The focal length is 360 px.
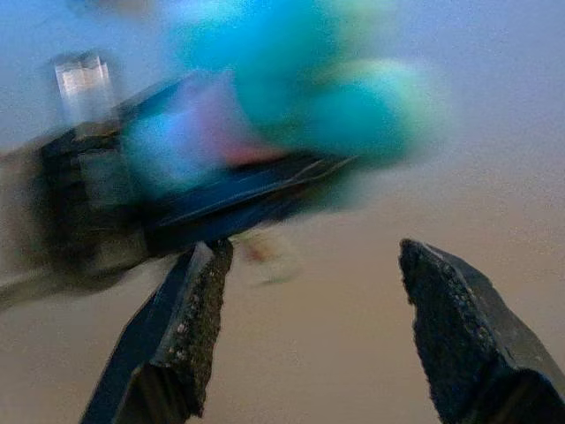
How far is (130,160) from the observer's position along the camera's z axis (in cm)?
10.7

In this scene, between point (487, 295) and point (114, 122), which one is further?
point (114, 122)

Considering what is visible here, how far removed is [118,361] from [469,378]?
69 mm

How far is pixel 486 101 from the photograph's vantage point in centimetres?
23.4

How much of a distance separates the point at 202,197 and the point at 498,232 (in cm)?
27.0

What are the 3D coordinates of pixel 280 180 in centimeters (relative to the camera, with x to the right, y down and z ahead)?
(-0.1, -0.7, 9.7)

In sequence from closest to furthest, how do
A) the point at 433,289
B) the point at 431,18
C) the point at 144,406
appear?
the point at 144,406
the point at 433,289
the point at 431,18

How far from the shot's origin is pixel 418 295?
0.101 metres

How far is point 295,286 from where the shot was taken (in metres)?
0.327

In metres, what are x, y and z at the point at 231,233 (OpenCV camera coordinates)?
(-0.014, 0.007, 0.102)

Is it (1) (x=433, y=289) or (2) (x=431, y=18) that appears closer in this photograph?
(1) (x=433, y=289)

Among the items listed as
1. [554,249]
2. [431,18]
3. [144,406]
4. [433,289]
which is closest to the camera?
[144,406]

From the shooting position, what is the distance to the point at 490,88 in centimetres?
23.0

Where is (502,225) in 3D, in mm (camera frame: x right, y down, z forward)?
(175, 14, 282)

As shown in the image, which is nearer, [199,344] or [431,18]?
[199,344]

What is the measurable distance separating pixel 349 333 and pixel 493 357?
0.995 feet

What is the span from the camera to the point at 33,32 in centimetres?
23.1

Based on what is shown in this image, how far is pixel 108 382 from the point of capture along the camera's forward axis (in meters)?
0.065

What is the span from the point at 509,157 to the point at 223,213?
0.238 metres

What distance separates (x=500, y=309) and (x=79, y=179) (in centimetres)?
11.9

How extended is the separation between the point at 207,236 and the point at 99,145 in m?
0.044

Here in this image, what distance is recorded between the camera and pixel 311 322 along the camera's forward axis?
0.351 m

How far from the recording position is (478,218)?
0.917 feet
